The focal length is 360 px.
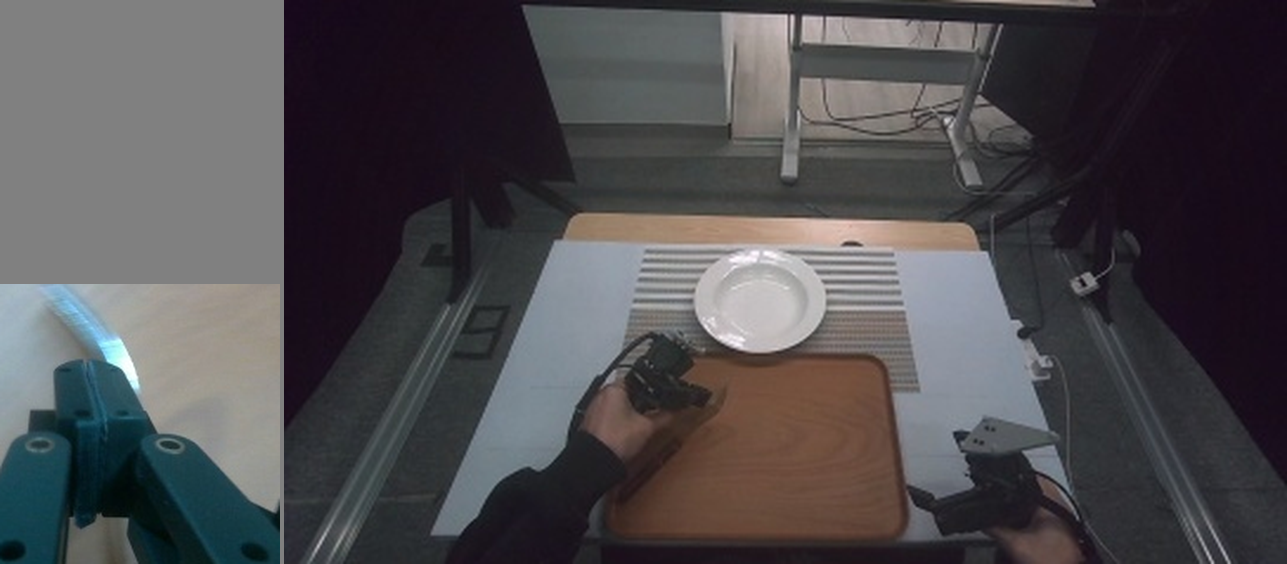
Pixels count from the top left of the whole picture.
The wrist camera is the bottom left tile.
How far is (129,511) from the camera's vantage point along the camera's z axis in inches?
3.61

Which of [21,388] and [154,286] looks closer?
[21,388]

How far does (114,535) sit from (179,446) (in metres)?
0.051

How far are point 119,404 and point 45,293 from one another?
0.192ft

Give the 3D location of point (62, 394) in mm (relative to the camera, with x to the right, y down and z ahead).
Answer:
(-20, -8, 92)

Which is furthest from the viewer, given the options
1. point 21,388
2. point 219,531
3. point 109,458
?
point 21,388

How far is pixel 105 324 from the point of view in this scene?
0.128 metres

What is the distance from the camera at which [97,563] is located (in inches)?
4.67

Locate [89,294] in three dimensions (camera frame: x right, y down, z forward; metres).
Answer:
(-0.018, -0.046, 0.127)

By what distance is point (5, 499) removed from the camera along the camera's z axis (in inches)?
2.34

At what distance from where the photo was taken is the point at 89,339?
12.6 cm

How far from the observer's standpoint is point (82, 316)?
4.93 inches

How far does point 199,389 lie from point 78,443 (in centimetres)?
6.9

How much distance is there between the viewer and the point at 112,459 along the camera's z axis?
0.283 feet

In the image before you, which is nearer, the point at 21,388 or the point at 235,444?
the point at 21,388

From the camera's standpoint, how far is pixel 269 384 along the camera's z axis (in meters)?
0.152
